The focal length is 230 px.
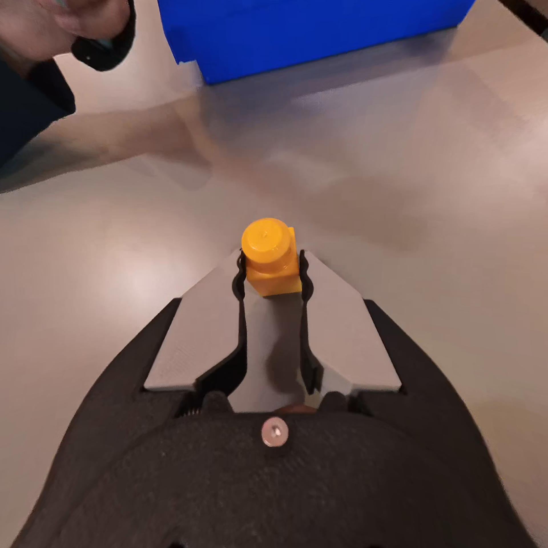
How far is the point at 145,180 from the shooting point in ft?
0.691

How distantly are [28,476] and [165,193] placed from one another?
0.724 ft

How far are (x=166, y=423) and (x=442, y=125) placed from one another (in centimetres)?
28.2

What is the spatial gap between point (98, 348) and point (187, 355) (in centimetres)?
14.8

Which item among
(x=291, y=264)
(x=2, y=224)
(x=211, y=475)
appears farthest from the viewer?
(x=2, y=224)

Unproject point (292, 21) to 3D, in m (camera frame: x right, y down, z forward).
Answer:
(0.016, -0.218, 0.199)

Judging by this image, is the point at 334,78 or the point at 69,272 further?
the point at 334,78

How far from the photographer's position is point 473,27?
23.1 centimetres

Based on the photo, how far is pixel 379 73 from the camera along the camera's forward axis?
22.4 cm

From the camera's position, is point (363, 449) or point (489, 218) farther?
point (489, 218)

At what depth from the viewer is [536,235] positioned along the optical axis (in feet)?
0.550

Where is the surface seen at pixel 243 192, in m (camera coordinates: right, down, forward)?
(-0.027, -0.071, 0.199)

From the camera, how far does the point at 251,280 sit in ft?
0.446

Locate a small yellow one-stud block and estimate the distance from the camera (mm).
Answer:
[274,261], 119 mm

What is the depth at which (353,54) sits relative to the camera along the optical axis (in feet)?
0.770

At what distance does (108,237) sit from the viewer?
19.7cm

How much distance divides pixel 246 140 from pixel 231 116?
34mm

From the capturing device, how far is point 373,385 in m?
0.063
